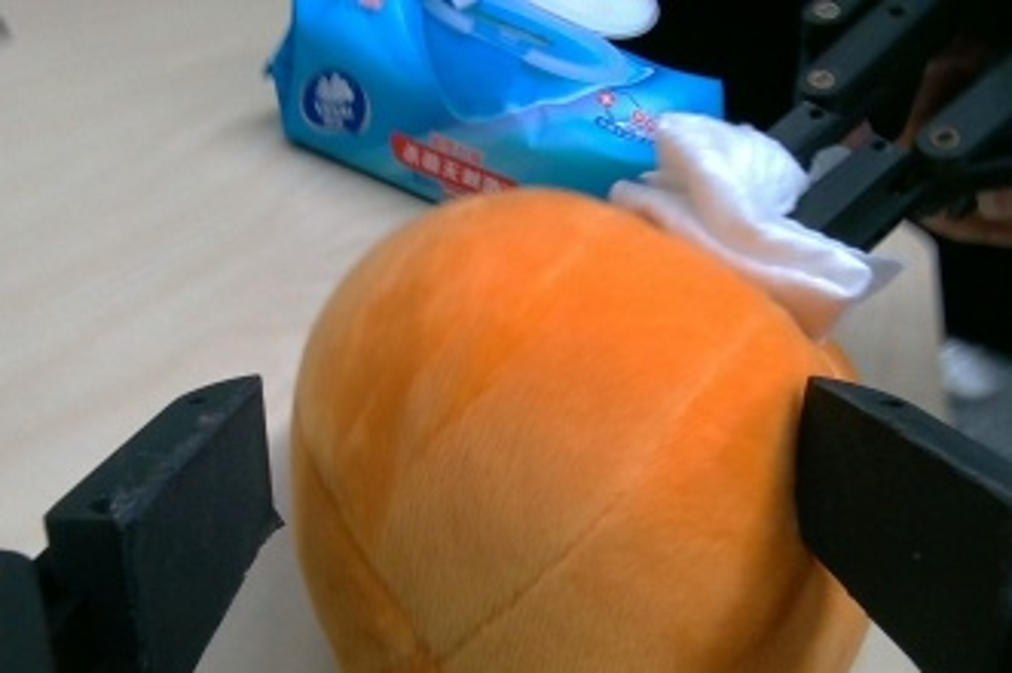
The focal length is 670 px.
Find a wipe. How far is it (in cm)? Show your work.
Position in the image: (720, 191)
Opposite edges: (656, 145), (871, 292)
Size in pixels = sqrt((871 - 656)**2 + (292 - 145)**2) = 260 px
Real size ~ 4.9 cm
Distance = focal length * real size / size in pixels = 670 * 4.9 / 260 = 12.6 cm
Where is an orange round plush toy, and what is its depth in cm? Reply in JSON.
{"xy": [567, 579], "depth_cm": 7.7}
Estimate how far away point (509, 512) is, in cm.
7.9
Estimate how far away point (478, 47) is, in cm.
27.7
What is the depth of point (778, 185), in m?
0.130
